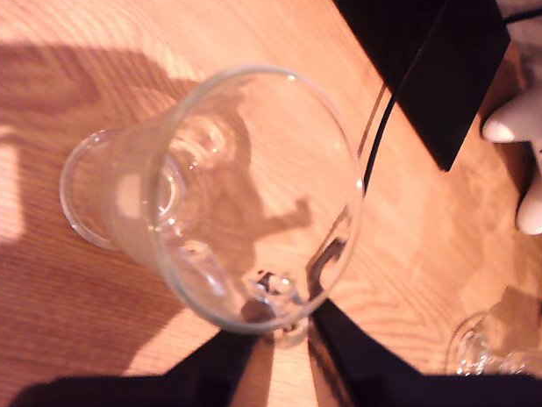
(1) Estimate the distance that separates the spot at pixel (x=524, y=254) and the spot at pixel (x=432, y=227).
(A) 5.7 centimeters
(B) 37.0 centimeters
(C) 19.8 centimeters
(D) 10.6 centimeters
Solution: (C) 19.8 centimeters
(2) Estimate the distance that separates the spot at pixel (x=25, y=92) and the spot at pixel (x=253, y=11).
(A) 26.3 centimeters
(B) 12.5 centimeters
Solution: (B) 12.5 centimeters
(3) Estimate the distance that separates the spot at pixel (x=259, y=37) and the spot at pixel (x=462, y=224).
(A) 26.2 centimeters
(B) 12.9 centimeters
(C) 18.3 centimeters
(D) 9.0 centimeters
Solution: (A) 26.2 centimeters
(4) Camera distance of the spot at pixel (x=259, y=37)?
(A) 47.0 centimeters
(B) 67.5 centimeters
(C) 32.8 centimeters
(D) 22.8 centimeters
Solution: (D) 22.8 centimeters
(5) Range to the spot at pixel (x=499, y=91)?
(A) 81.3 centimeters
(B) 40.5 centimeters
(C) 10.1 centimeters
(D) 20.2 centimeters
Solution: (B) 40.5 centimeters
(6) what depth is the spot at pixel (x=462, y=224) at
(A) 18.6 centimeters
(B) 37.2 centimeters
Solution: (B) 37.2 centimeters
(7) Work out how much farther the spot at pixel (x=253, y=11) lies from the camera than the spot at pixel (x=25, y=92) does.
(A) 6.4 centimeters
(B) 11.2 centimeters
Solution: (A) 6.4 centimeters
